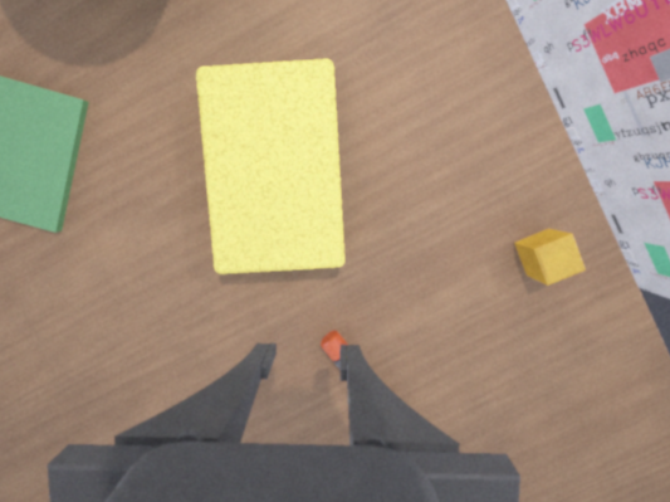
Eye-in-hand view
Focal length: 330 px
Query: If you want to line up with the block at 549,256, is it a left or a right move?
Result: Right
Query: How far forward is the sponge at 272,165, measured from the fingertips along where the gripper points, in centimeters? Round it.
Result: About 7 cm
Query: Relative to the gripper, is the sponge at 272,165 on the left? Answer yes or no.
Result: Yes
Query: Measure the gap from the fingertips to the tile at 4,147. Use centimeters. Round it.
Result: About 23 cm
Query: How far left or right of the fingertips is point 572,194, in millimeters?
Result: 160 mm to the right
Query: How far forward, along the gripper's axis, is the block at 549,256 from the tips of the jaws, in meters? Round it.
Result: About 0.07 m
